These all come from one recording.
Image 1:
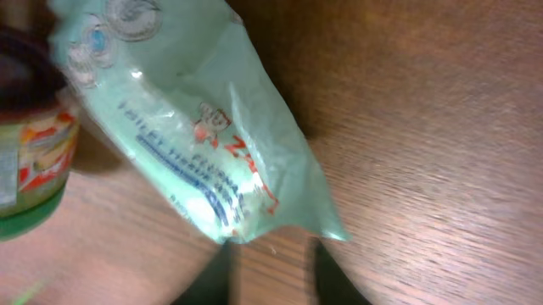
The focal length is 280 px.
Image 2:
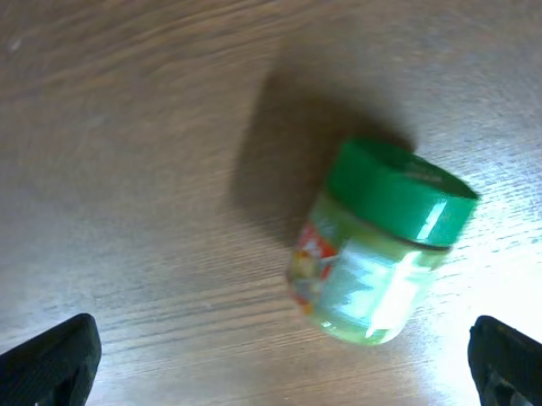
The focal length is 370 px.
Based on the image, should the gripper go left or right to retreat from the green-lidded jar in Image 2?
Left
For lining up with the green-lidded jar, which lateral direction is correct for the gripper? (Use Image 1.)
Left
